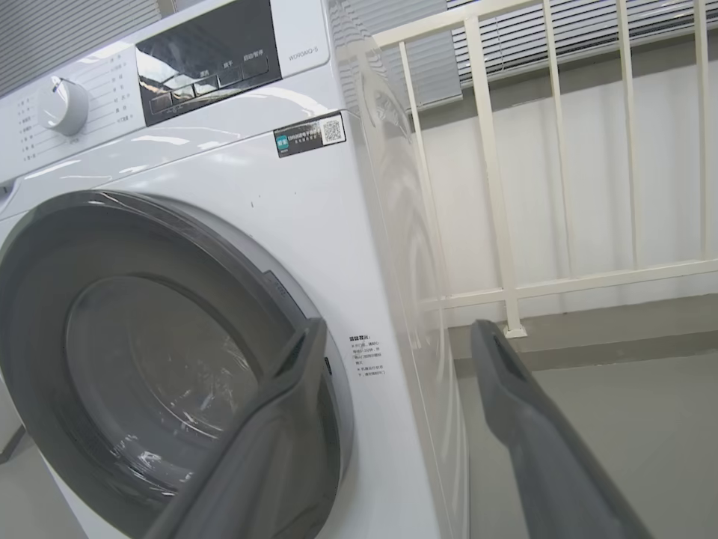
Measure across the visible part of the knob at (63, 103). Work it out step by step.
Actual size ≈ 5.3 cm
Opposite edges: (53, 130), (72, 81)
Size in the image = √((72 − 53)² + (130 − 81)²) = 53 px
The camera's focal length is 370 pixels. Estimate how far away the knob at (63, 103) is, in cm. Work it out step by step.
Distance = focal length × actual size / size in the image = 370 × 5.3 / 53 = 37.0 cm
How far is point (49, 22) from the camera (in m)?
1.194
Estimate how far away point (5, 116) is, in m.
0.394
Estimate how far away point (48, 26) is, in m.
1.199
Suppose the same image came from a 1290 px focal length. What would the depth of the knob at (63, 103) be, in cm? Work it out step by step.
Distance = focal length × actual size / size in the image = 1290 × 5.3 / 53 = 129.0 cm
